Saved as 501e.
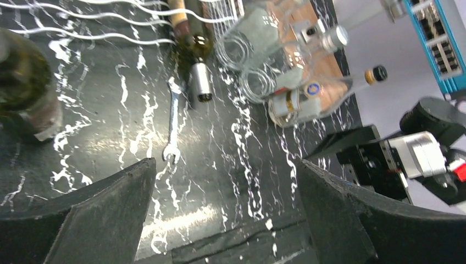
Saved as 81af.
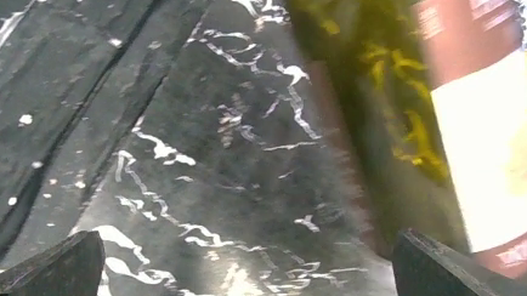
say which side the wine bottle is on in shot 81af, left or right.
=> Right
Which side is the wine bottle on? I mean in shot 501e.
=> Left
